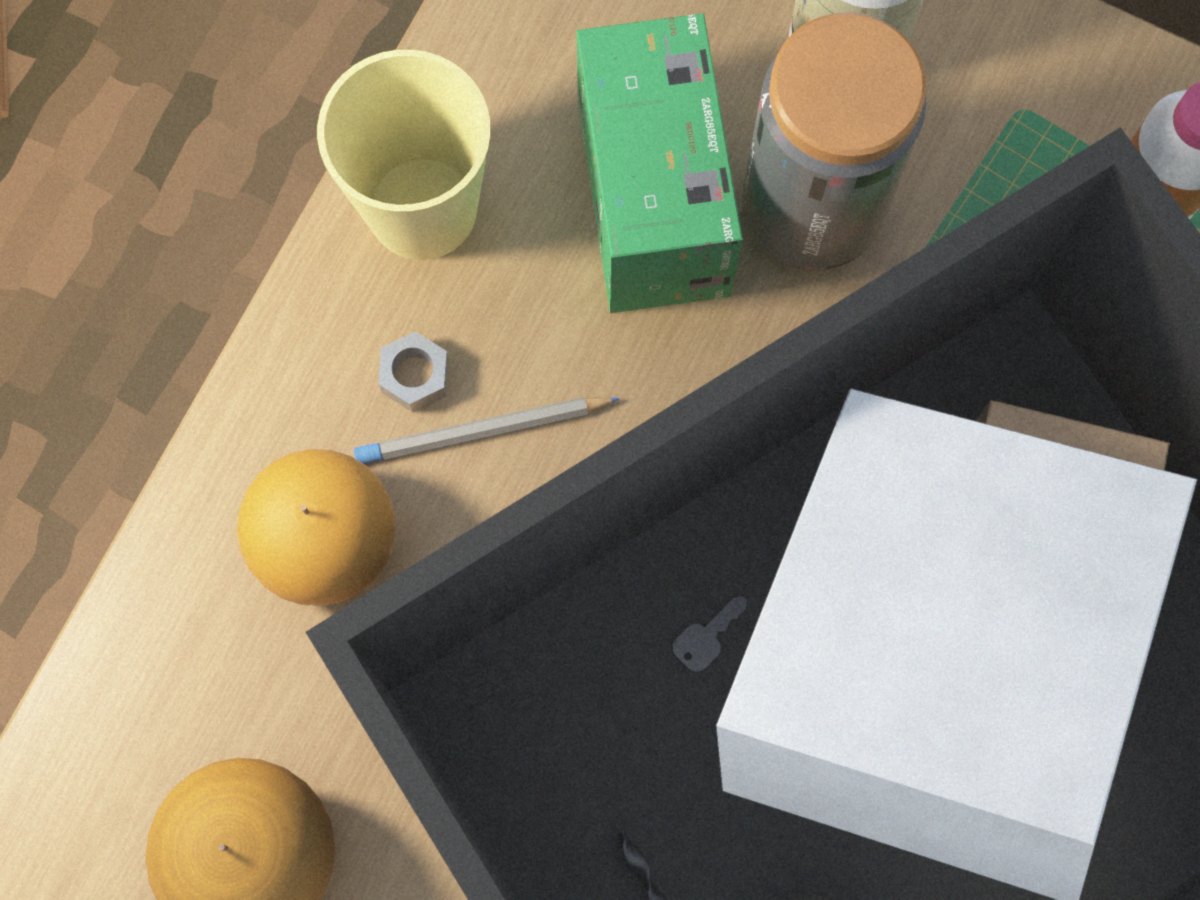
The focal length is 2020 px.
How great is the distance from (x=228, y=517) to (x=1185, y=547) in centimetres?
46.6

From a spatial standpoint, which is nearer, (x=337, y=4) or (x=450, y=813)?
(x=450, y=813)

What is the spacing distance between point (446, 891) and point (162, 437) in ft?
3.191

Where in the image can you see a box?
(657, 162)

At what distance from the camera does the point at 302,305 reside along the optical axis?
3.329 ft

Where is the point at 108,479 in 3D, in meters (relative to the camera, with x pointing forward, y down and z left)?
(1.828, 0.027, 0.444)

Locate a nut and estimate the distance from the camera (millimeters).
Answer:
(404, 352), 997 millimeters

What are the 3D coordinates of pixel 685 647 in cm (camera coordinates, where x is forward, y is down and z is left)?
(96.7, 9.4, -4.1)

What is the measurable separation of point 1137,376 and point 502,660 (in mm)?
330

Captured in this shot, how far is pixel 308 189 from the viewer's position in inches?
74.56

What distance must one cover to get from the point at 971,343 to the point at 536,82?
0.852 ft

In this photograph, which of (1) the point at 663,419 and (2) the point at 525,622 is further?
(2) the point at 525,622

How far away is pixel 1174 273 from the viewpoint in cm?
85.7

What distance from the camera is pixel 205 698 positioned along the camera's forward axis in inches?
38.11

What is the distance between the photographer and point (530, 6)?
3.456 ft

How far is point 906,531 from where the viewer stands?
0.817 meters

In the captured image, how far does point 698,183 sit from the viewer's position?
938 millimetres

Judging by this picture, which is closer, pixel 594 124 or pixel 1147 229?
pixel 1147 229

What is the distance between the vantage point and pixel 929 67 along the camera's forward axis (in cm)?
104.6
